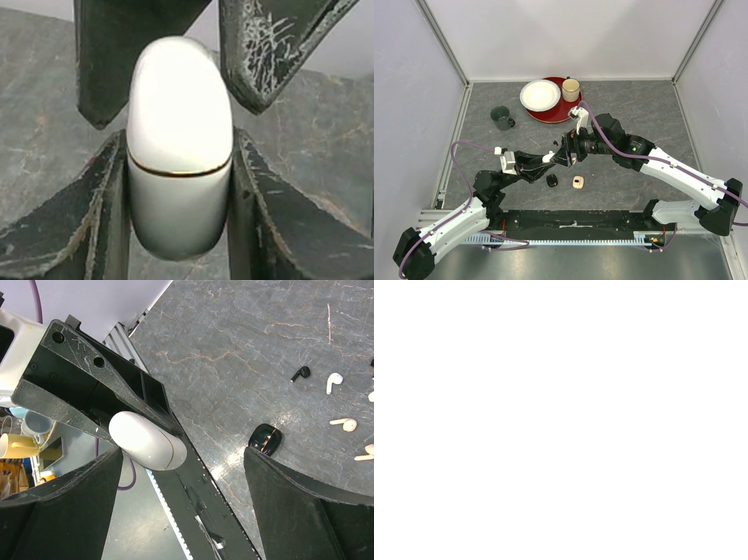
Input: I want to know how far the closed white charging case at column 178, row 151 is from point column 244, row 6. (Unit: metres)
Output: 0.04
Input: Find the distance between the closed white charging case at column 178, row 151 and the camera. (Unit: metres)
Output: 0.11
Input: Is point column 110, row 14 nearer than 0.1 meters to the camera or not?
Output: no
